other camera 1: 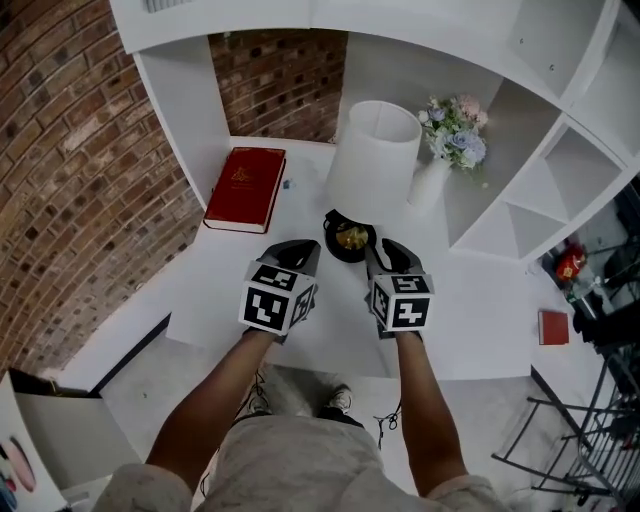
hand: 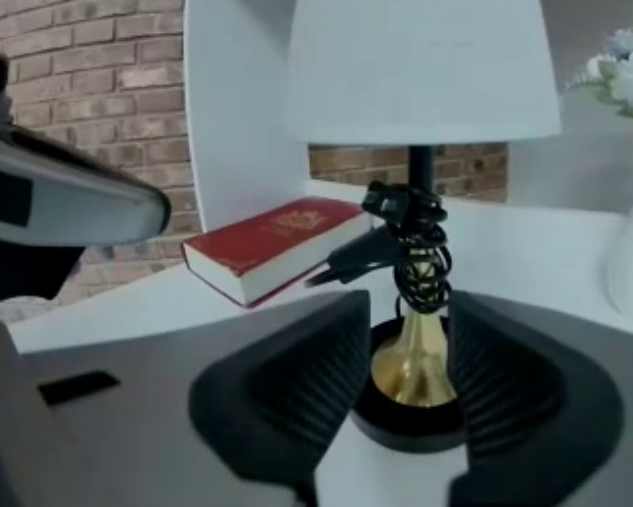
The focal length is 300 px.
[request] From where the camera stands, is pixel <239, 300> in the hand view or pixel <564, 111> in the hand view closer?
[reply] pixel <239, 300> in the hand view
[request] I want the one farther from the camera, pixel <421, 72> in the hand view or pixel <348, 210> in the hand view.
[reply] pixel <348, 210> in the hand view
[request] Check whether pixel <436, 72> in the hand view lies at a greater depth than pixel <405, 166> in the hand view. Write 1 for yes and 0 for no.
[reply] 0
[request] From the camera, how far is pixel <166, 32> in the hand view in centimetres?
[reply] approximately 56.5 centimeters
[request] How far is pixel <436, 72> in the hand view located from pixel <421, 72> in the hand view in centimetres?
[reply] approximately 0.6 centimeters
